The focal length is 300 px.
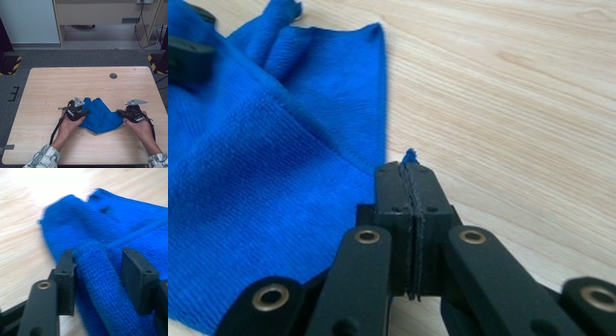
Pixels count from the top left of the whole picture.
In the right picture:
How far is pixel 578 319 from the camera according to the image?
0.175 ft

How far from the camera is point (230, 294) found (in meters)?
0.12

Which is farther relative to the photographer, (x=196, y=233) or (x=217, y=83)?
(x=217, y=83)

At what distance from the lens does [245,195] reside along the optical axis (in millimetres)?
152

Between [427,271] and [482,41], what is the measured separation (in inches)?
6.81

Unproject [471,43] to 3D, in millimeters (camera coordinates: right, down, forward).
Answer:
(52, -81, 202)

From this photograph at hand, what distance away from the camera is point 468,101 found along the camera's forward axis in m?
0.18

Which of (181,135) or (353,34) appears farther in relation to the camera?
(353,34)

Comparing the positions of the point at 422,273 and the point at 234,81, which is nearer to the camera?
the point at 422,273

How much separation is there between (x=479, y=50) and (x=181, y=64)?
0.585 feet

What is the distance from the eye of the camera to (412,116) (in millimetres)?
177

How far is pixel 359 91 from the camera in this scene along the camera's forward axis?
7.39 inches

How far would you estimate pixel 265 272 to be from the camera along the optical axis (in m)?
0.12

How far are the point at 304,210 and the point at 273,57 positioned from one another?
0.355 ft

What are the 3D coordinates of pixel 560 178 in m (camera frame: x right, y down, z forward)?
(0.080, 0.005, 0.149)

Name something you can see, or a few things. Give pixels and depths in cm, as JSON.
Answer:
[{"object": "cloth", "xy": [218, 182], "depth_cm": 14.8}]

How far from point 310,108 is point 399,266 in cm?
13.2

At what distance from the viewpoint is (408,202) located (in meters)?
0.08
